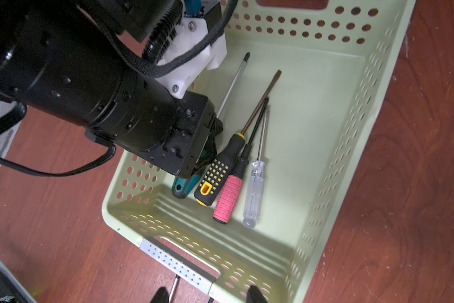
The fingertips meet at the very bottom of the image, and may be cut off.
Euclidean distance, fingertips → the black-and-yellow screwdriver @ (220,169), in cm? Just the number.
17.1
